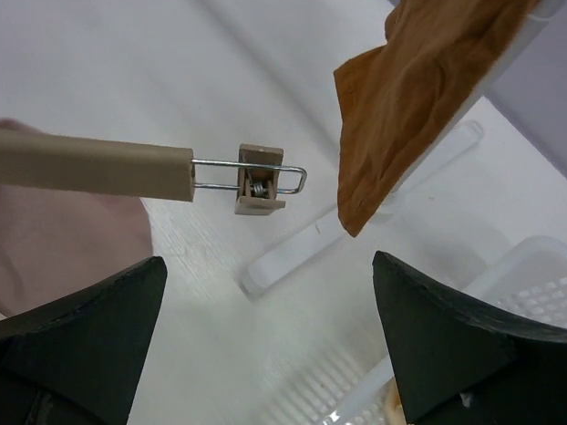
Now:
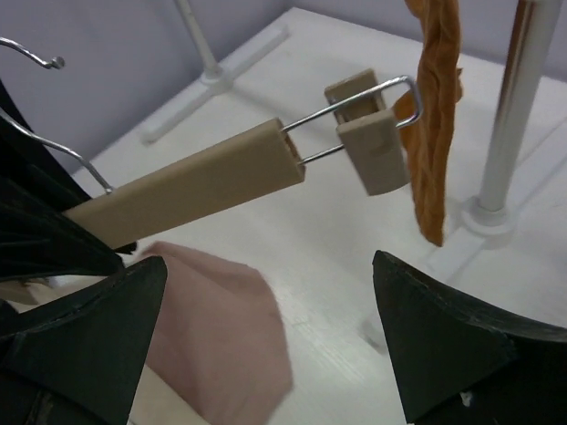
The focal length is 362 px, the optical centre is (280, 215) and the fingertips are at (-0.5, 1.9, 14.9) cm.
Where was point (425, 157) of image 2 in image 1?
[382, 151]
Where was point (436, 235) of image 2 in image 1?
[357, 226]
